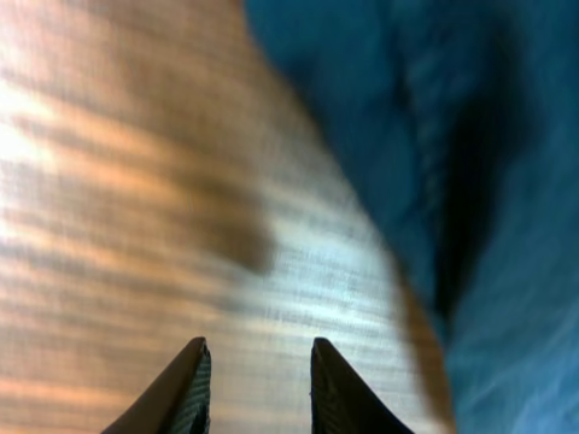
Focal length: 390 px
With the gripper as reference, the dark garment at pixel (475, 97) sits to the right.
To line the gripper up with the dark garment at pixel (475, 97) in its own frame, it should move 5.0 centimeters right and 5.8 centimeters up.
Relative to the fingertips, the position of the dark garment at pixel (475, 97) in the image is higher.
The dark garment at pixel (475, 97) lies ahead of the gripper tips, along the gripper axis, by 2.2 centimeters.
